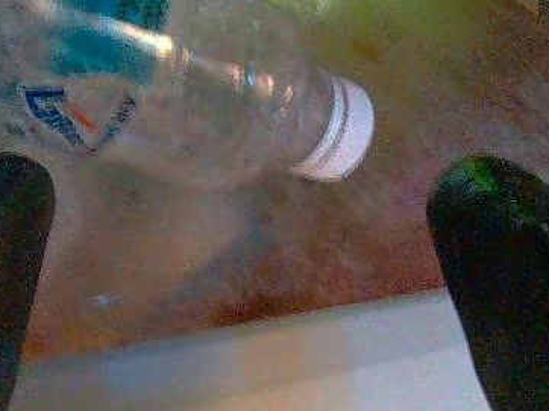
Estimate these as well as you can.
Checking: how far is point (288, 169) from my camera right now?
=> About 16.5cm.
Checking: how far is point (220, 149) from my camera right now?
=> About 14.6cm.
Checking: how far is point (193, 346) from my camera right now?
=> About 13.8cm.
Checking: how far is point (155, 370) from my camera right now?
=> About 13.1cm.
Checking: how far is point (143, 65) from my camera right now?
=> About 12.4cm.
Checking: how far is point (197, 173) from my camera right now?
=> About 14.8cm.
